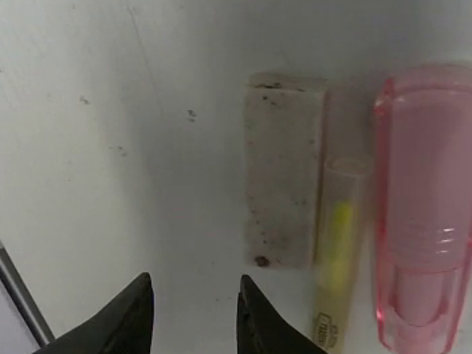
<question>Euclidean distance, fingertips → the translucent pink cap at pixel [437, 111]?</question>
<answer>3.0 in</answer>
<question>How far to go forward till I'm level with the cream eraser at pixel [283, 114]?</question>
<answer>0.8 in</answer>
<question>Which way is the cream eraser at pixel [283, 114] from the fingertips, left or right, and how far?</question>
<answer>0.9 in right</answer>
